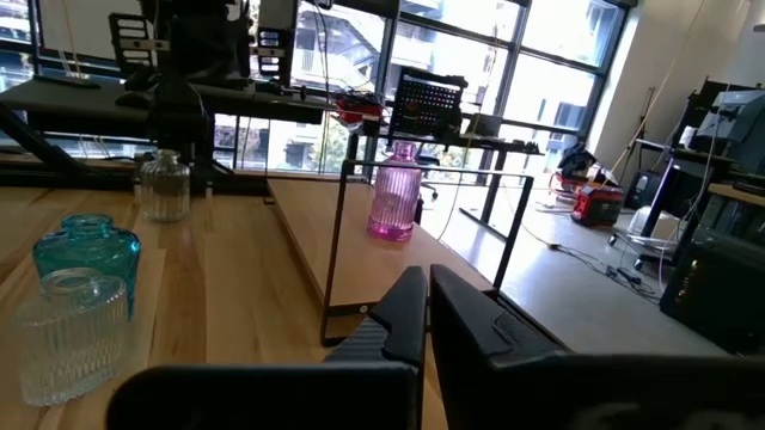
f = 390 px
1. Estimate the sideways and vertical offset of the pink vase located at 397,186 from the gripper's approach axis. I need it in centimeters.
Left 0.1 cm and down 8.7 cm
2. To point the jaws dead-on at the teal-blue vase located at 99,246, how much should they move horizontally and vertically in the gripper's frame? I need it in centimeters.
Left 24.5 cm and down 7.7 cm
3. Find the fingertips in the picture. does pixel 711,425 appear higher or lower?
Lower
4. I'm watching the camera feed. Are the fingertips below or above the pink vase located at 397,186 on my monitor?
Below
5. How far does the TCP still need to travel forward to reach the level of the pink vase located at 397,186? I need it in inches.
Approximately 15.4 in
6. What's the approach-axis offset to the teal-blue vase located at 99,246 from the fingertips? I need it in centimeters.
Approximately 18.5 cm
